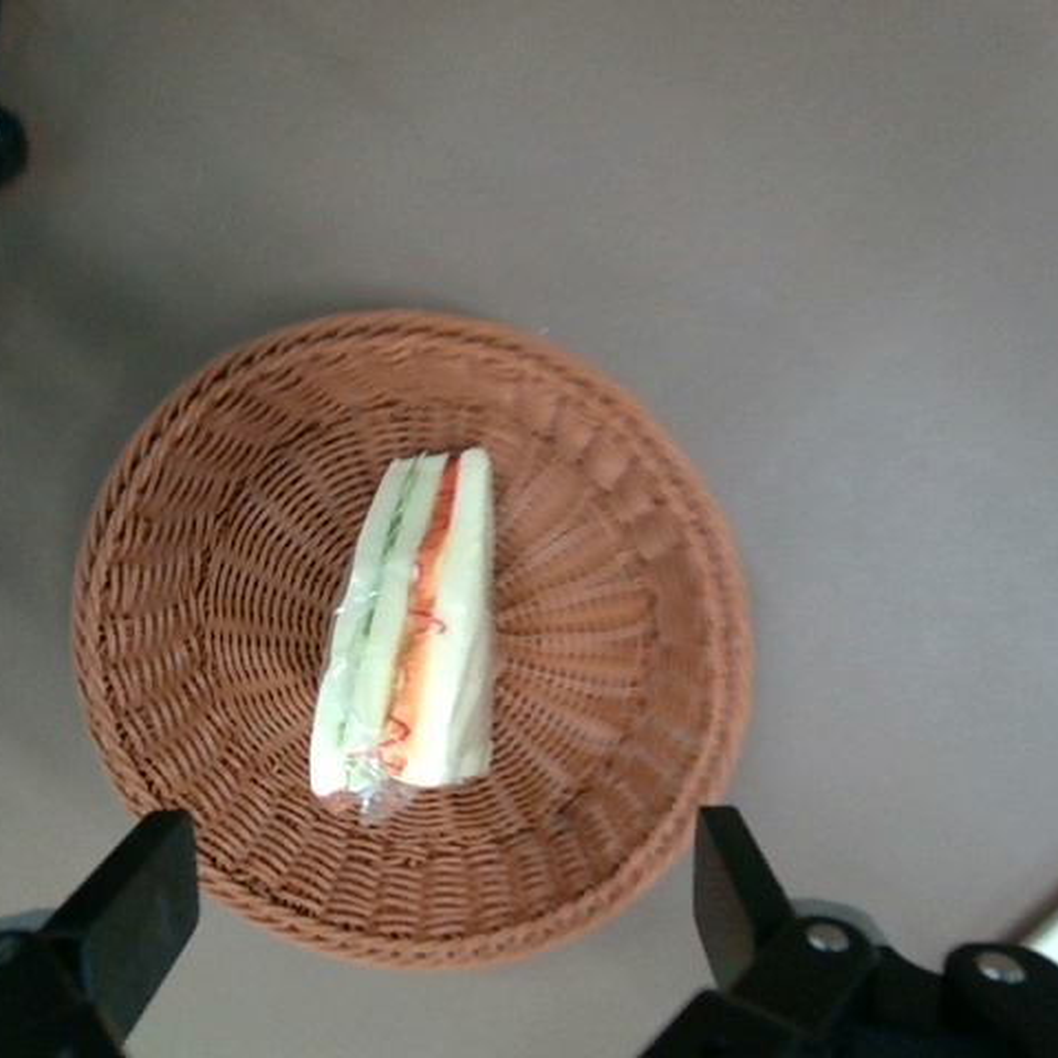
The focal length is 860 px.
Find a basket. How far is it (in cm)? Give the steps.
Location: (199, 554)
Edges: (73, 639), (750, 639)
Span in the image = 750 − 73 = 677 px
True span ≈ 29.3 cm
Depth = focal length × true span / span in the image = 860 × 29.3 / 677 = 37.2 cm
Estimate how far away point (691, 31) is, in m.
0.366
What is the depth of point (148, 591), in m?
0.388
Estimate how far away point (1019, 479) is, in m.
0.390
